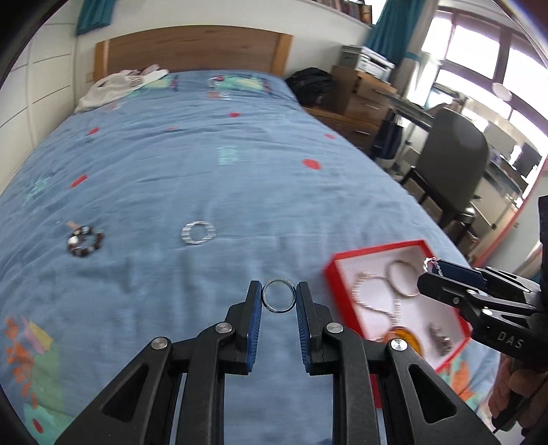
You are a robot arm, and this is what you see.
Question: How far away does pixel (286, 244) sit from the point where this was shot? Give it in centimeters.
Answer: ~29.2 centimetres

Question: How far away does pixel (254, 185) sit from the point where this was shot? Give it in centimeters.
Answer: ~37.7 centimetres

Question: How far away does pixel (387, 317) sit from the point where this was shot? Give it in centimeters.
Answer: ~24.7 centimetres

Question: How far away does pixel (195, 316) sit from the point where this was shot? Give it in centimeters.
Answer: ~20.0 centimetres

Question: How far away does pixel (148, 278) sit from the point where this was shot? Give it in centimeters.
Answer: ~21.3 centimetres

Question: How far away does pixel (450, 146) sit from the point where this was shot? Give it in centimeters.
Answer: ~71.7 centimetres

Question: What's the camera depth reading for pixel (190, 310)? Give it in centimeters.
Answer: ~20.2 centimetres

